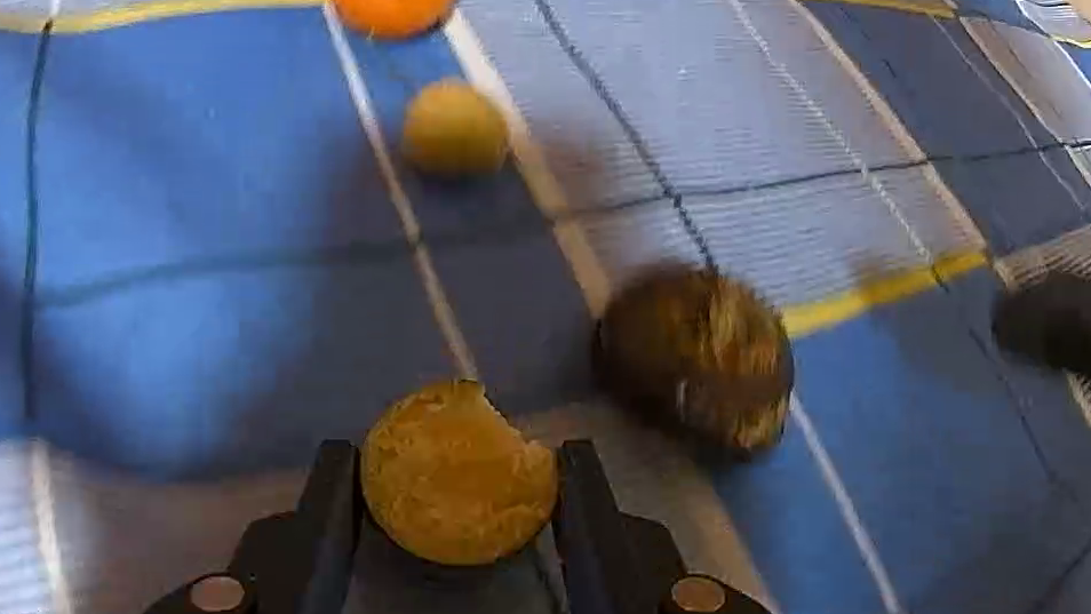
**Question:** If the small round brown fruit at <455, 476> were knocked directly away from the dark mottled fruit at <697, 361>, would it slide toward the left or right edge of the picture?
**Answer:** left

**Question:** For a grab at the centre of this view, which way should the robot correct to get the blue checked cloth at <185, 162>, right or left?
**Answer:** left

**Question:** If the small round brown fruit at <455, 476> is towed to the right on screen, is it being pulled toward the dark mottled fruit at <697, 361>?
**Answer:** yes

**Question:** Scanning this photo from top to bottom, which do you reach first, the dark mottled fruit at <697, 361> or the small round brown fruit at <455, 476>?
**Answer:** the dark mottled fruit

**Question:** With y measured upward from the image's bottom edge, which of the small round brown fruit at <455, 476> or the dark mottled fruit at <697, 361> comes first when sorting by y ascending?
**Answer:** the small round brown fruit

